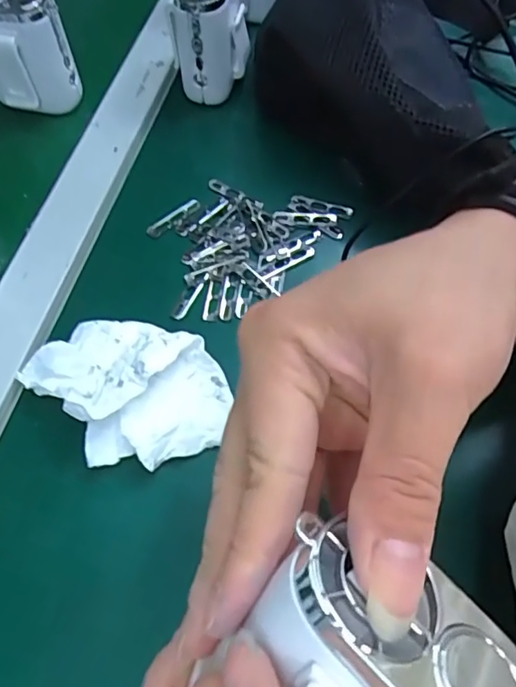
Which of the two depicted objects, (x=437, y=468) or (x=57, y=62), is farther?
(x=57, y=62)

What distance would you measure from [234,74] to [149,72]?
0.248 feet

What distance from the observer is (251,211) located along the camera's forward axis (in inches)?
14.77

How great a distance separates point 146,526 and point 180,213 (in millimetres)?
207

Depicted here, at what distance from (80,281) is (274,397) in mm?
240

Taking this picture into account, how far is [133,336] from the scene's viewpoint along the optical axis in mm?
318

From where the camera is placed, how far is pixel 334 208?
1.243 feet

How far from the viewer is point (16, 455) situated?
0.299 m

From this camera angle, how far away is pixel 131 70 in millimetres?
441

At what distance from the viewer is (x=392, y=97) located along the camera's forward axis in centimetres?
32.4

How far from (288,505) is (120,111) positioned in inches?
14.61

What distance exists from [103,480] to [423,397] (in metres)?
0.226

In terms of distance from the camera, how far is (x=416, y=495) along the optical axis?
5.14 inches

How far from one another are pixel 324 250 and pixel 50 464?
0.214 metres

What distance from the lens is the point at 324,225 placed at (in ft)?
1.220

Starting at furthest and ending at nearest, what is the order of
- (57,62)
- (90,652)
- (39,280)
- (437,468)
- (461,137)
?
(57,62) → (39,280) → (461,137) → (90,652) → (437,468)

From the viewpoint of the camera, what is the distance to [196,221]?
0.374 meters

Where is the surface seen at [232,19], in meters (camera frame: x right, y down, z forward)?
(-0.019, -0.236, 0.390)

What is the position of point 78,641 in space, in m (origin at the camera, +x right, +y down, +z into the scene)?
(-0.090, 0.150, 0.279)

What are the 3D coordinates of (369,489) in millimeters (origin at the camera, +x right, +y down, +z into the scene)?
(27, 35, 133)

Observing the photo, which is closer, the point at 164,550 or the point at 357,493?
the point at 357,493

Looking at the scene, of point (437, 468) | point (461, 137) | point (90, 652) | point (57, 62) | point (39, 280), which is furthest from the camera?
point (57, 62)

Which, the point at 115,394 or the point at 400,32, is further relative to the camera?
the point at 400,32
